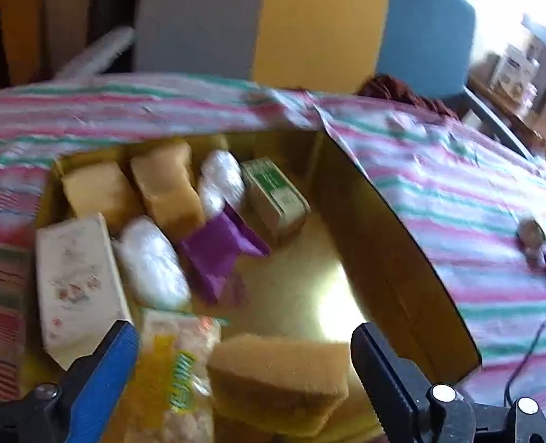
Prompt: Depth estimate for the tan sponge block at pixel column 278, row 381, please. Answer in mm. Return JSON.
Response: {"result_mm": 135}

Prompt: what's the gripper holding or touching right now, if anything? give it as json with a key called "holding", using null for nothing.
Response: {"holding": null}

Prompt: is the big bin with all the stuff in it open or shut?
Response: open at the top

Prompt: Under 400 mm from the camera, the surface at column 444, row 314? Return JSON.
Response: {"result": true}

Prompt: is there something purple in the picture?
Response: yes, there's a purple item among the other things.

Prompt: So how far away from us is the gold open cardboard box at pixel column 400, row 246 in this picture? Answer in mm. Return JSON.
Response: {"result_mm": 257}

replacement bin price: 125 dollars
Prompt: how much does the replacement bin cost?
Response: the replacement bin costs 125 dollars.

